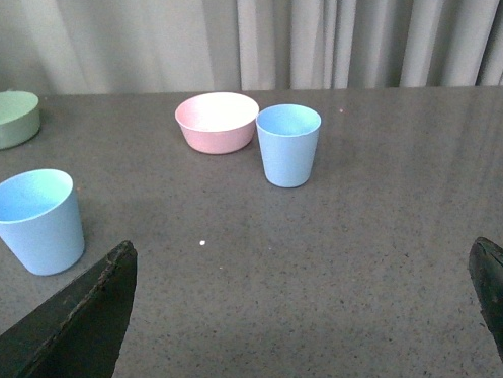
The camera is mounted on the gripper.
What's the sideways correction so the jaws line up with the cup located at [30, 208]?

Left: 9.5 inches.

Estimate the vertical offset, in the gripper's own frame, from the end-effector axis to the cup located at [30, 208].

Down: 6.6 inches.

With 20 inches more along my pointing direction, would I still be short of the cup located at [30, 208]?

No.

